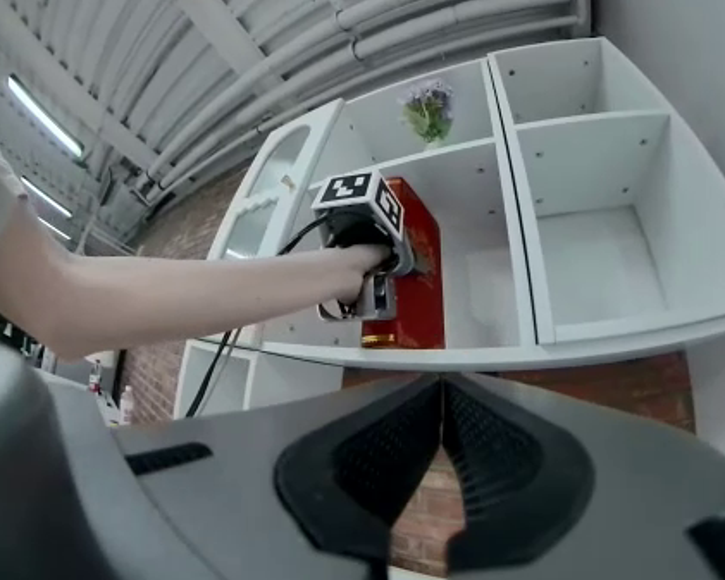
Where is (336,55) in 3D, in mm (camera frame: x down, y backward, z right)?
(-1099, -985, -199)

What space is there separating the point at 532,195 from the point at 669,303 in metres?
0.336

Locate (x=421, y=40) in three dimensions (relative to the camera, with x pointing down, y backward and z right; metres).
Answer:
(-1.105, -0.828, 0.187)

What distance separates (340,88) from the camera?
115.5cm

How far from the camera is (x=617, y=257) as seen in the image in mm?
343

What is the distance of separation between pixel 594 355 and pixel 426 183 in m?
0.385

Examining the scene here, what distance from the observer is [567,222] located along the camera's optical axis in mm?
421

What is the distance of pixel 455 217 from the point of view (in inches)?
20.24

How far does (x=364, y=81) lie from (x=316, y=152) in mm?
912

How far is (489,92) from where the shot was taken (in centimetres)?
35.7

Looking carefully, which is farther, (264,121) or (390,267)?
(264,121)

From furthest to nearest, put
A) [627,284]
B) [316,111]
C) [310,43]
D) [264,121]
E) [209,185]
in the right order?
[209,185], [264,121], [310,43], [316,111], [627,284]

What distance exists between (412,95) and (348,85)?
900 mm

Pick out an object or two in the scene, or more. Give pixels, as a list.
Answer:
- book [419,269]

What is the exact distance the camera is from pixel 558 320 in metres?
0.391

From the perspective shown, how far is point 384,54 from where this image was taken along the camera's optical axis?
94.0 cm

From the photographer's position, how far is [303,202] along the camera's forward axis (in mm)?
526

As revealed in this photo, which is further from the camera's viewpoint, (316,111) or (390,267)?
(316,111)
